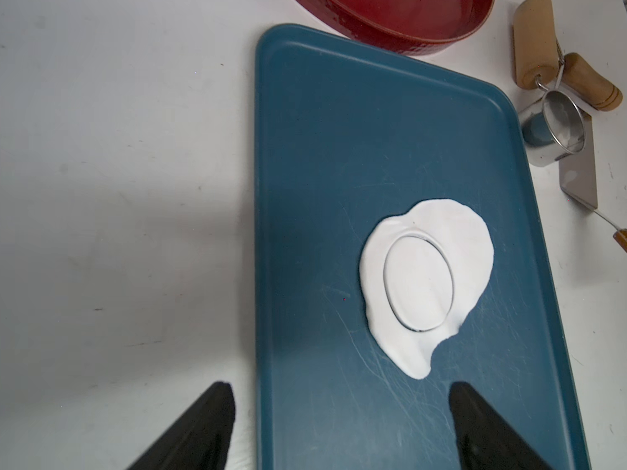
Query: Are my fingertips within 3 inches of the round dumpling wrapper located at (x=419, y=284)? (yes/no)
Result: no
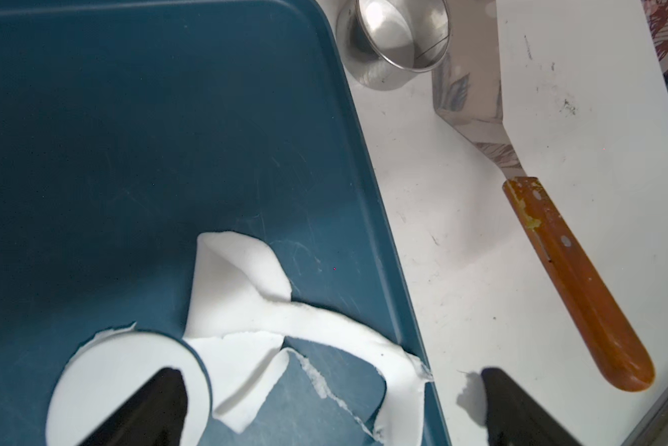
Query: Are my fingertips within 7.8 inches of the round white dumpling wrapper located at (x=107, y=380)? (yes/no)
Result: yes
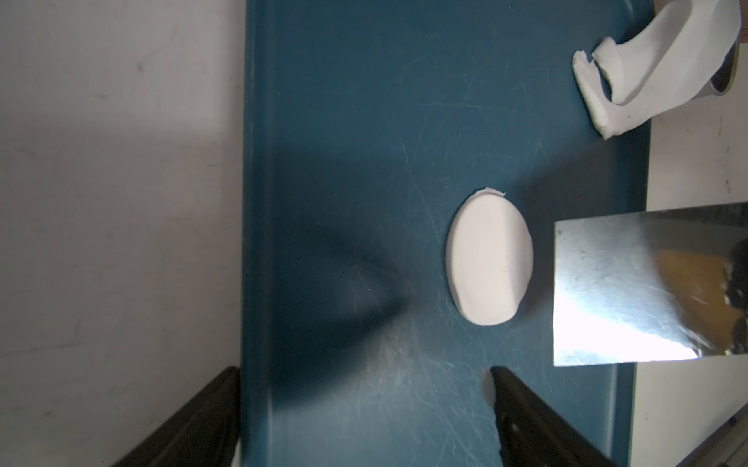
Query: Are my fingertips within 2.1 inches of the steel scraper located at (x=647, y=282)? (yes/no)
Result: no
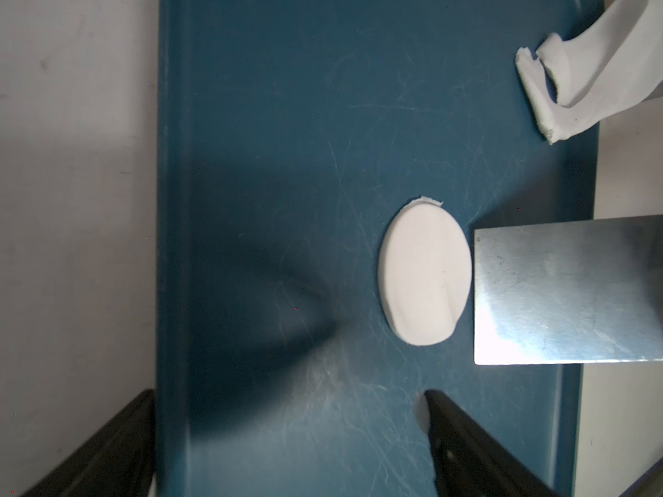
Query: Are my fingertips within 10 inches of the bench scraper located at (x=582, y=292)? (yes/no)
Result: yes
